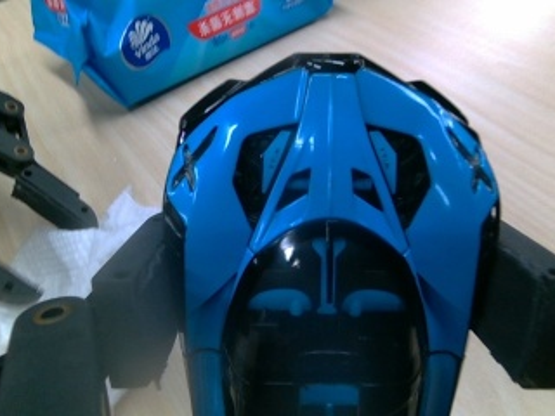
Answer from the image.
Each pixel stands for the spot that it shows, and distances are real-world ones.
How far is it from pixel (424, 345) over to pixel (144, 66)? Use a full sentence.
The 3D distance between pixel (424, 345) and pixel (144, 66) comes to 24.5 centimeters.
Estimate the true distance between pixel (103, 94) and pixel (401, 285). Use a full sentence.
As the crow flies, pixel (103, 94) to pixel (401, 285) is 28.1 centimeters.
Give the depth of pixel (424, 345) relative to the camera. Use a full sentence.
Relative to the camera, pixel (424, 345) sits at a depth of 7.1 centimeters.
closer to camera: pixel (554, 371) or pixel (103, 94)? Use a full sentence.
Out of pixel (554, 371) and pixel (103, 94), closest to the camera is pixel (554, 371).
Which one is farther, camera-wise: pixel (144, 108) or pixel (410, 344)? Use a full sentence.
Of pixel (144, 108) and pixel (410, 344), the one with the larger depth is pixel (144, 108).
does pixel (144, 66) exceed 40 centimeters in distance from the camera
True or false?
False.
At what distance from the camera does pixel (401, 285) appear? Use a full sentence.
Pixel (401, 285) lies at roughly 6.7 centimeters from the camera.
